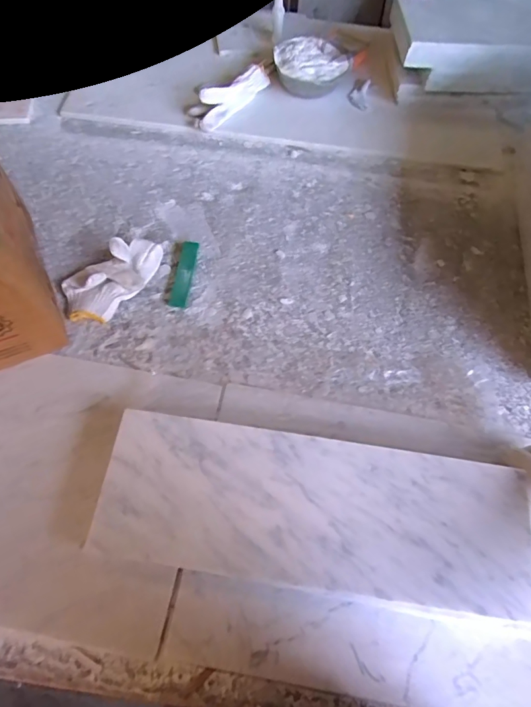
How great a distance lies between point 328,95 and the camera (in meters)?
0.84

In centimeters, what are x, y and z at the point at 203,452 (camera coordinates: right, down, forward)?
(-6.9, 10.9, 47.6)

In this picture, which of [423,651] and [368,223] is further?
[368,223]

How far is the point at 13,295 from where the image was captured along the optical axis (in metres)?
0.46

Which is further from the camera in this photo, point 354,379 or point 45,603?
point 354,379

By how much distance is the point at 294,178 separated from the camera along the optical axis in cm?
74.8

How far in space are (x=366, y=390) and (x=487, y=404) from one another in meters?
0.16

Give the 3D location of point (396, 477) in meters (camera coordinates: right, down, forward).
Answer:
(0.145, 0.138, 0.478)

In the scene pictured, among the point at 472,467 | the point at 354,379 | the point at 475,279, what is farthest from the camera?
the point at 475,279

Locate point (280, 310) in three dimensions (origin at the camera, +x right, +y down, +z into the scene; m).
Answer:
(0.022, -0.062, 0.633)

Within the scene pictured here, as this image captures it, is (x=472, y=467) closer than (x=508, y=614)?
No

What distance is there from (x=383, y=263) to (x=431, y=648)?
507 millimetres

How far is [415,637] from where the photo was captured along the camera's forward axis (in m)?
0.45

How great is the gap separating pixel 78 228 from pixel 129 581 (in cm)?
51.5

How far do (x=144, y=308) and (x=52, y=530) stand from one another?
30.4cm

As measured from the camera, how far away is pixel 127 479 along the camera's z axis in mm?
457

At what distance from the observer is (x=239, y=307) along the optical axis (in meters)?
0.63

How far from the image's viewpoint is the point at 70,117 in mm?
795

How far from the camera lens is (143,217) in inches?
27.51

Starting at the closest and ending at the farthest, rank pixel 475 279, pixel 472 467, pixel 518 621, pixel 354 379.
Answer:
pixel 518 621 → pixel 472 467 → pixel 354 379 → pixel 475 279

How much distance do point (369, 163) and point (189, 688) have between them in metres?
0.81

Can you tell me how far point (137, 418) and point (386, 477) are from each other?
0.939 ft

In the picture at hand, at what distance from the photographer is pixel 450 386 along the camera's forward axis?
59.5 centimetres
